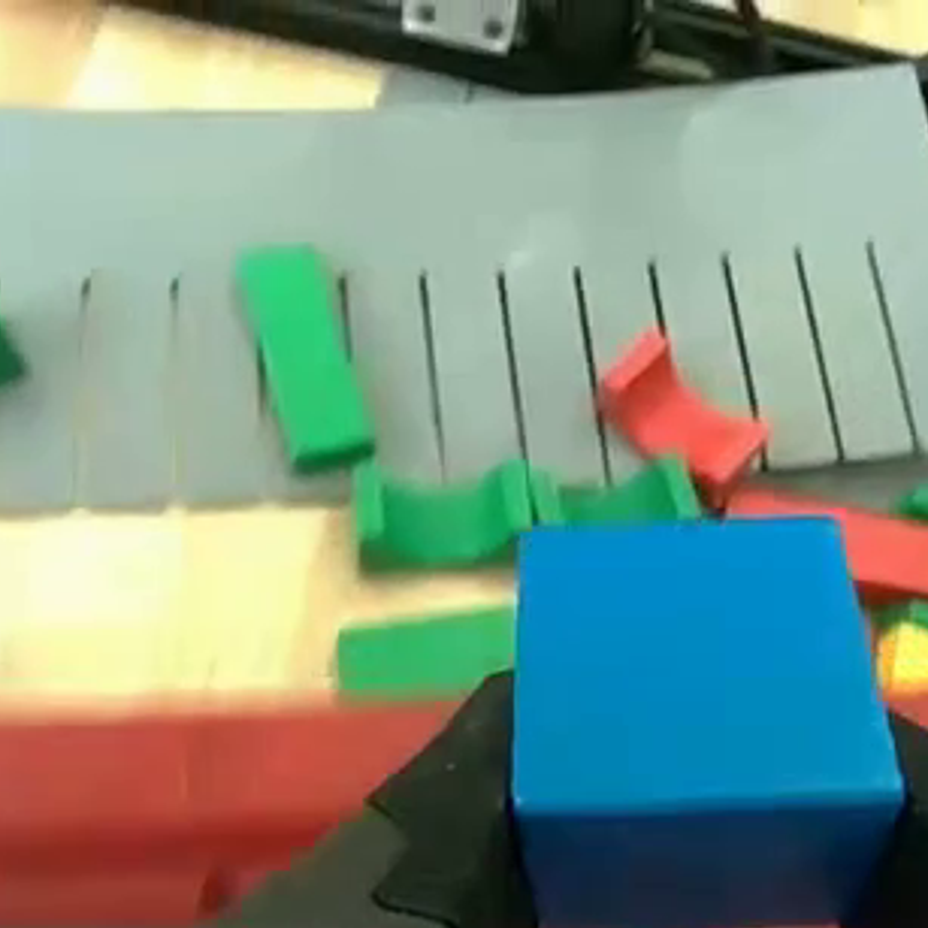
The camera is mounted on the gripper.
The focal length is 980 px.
Prompt: Before I do anything, I need to know how wide the green block at (282,273) is.
(A) 55 mm
(B) 185 mm
(C) 101 mm
(D) 30 mm
Response: D

